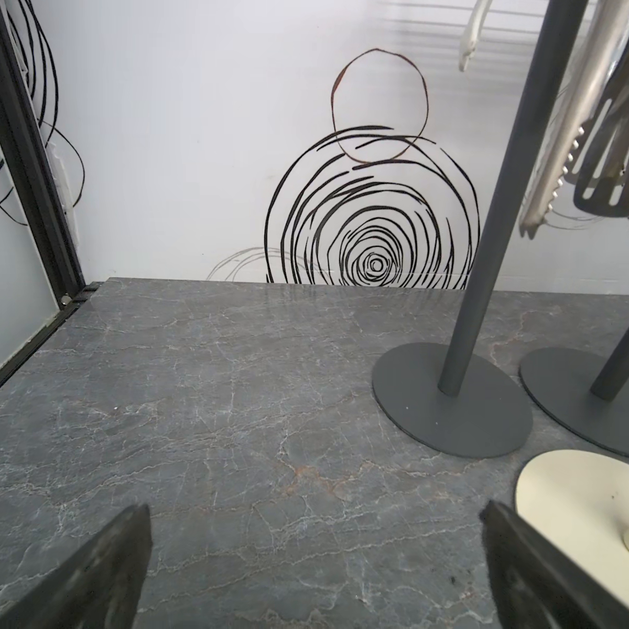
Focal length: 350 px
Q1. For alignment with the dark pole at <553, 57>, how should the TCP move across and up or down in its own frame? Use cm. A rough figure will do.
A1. Right by 13 centimetres / up by 12 centimetres

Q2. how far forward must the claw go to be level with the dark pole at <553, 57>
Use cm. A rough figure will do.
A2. 17 centimetres

